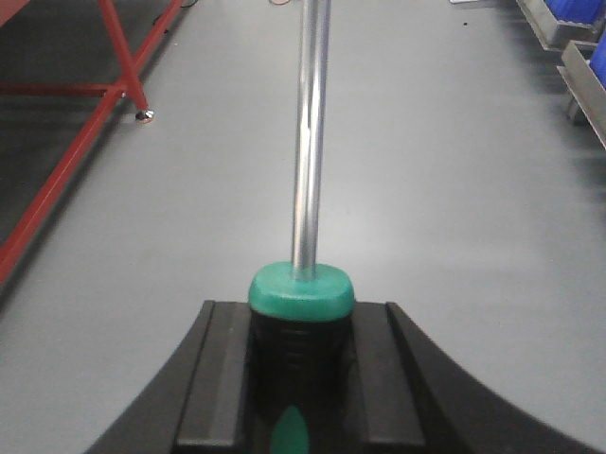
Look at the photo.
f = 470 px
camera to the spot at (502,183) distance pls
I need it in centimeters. 168.3 cm
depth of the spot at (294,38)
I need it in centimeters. 237.7 cm
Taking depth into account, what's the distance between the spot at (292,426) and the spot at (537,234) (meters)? 1.609 m
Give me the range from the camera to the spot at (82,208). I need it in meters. 1.677 m
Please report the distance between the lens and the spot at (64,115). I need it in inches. 78.9 in
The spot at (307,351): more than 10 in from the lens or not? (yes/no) No
